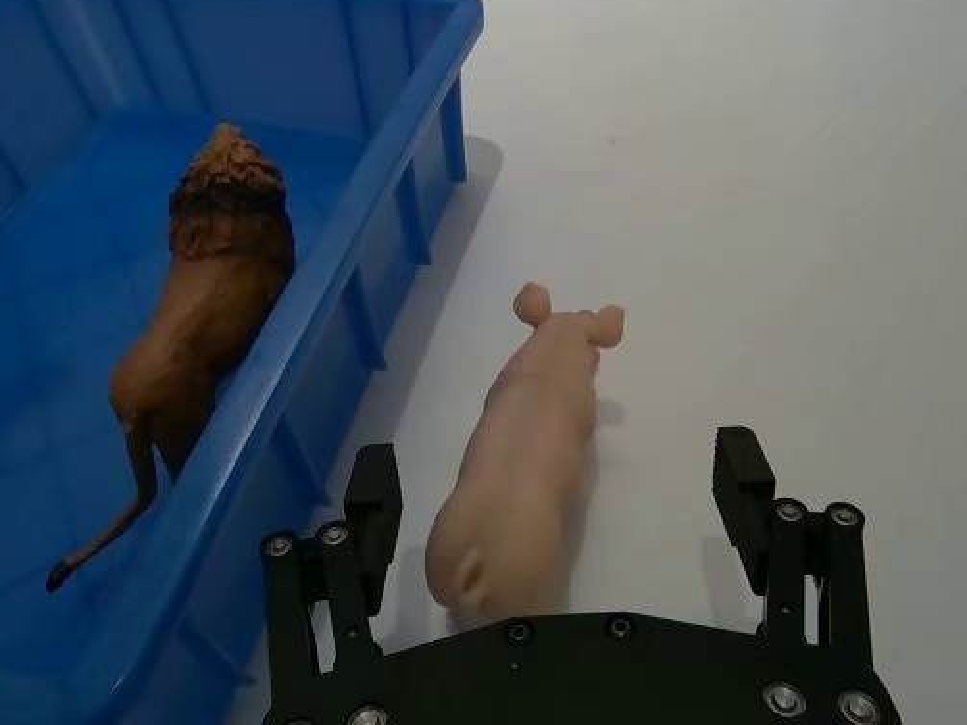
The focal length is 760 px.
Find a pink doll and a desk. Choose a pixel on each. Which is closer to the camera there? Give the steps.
Pink doll: pixel (529, 418), depth ~ 17.8 cm
Desk: pixel (846, 187), depth ~ 30.6 cm
Depths: 17.8 < 30.6
Closer: pink doll
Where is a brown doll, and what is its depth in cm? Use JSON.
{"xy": [214, 285], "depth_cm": 19.8}
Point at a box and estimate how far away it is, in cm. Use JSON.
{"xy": [445, 16], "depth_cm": 26.4}
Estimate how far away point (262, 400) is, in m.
0.153
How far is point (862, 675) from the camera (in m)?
0.103
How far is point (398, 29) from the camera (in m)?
0.273
